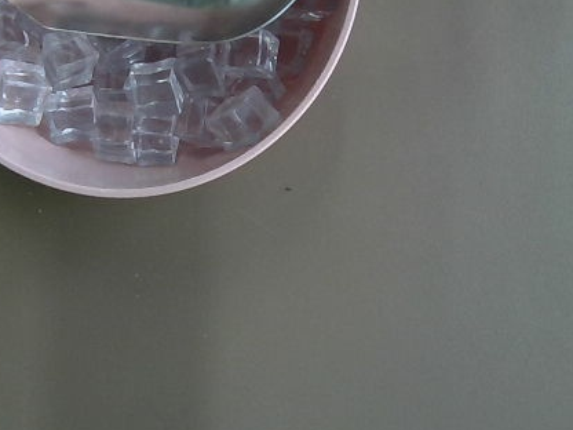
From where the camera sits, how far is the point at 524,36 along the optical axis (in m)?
0.35

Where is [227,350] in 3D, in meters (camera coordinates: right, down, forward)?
(-0.033, 0.076, 0.358)

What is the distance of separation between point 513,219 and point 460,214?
2.8cm

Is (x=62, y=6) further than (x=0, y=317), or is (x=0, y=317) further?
(x=0, y=317)

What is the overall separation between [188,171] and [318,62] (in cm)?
7.5

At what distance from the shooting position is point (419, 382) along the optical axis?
0.36 metres

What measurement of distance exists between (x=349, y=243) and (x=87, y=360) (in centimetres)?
16.2

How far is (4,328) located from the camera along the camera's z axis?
35.8 cm

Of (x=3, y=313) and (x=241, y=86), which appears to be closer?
(x=241, y=86)

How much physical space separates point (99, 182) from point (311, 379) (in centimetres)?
16.5

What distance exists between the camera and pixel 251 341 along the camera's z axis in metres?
0.36

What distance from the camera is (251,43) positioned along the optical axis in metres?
0.29

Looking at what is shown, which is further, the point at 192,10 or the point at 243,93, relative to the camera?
the point at 243,93

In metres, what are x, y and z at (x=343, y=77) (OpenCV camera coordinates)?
(0.032, -0.076, 0.354)

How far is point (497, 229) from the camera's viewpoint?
14.02 inches

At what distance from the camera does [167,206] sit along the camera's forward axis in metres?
0.36

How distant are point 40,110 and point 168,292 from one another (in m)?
0.12

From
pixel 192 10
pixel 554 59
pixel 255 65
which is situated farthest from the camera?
pixel 554 59

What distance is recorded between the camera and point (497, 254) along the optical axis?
0.36m

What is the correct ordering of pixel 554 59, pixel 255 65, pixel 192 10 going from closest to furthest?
pixel 192 10, pixel 255 65, pixel 554 59

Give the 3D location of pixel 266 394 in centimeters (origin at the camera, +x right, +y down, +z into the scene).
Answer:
(-1.1, 10.0, 35.9)

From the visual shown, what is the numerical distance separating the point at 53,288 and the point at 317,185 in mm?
161

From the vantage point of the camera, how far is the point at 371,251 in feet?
1.17
